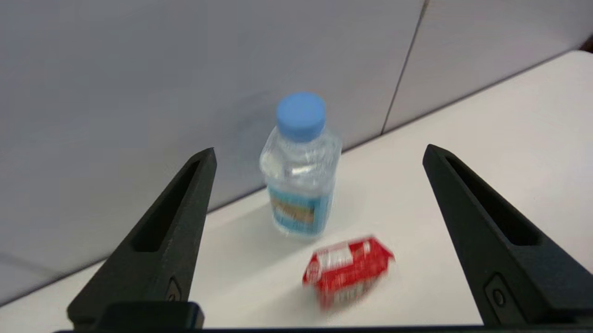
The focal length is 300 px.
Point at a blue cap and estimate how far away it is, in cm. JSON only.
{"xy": [301, 107], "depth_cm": 21.4}
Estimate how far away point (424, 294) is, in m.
0.297
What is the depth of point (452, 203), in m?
0.103
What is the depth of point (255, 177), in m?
0.342
